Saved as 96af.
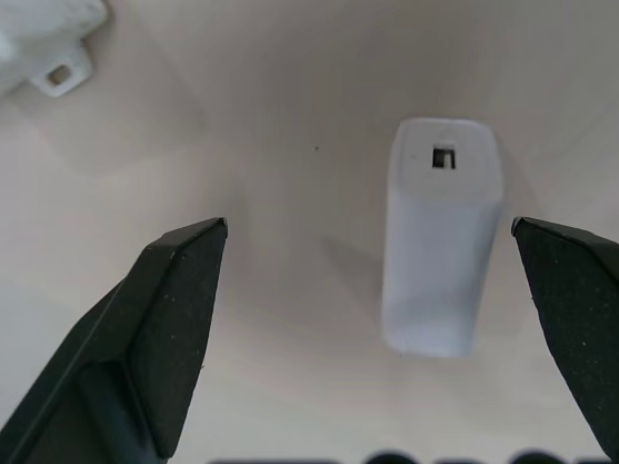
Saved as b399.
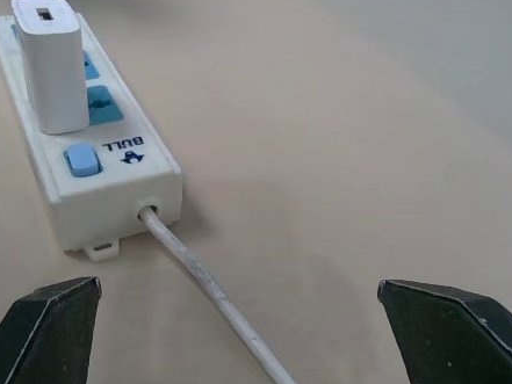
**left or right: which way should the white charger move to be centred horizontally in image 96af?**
left

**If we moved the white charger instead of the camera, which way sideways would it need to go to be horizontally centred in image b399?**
right

